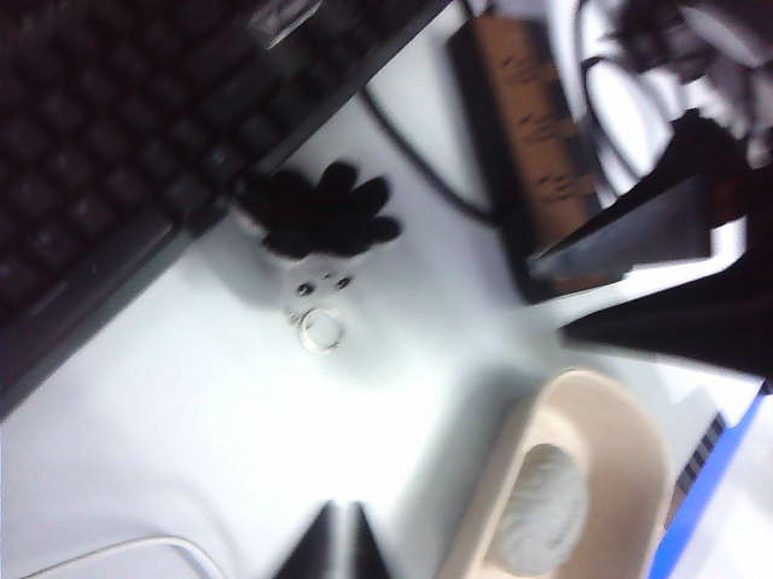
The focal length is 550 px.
Sorting the image centre and the wood-topped power strip at x=533, y=159 by x ascending, which comes first, the object or the centre?
Answer: The centre
To keep the part of the keyboard at x=140, y=105 in the shot while discarding one half, left or right, which half goes?
Answer: Right
